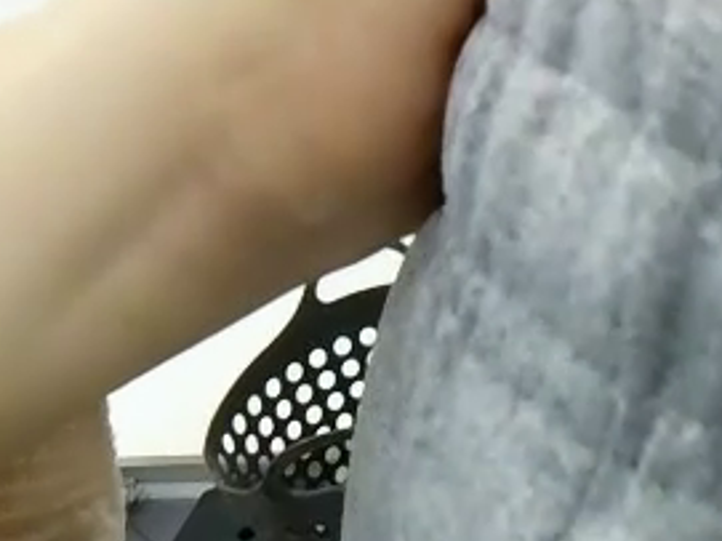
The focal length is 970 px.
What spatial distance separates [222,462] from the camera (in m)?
0.673

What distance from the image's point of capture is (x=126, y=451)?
1.049 meters

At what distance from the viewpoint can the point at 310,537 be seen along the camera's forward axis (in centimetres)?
59.0

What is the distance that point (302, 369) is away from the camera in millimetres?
786

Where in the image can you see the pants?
(683,403)

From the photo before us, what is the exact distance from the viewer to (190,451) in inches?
39.89

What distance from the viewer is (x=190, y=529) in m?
1.371

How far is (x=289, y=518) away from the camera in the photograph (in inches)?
23.06
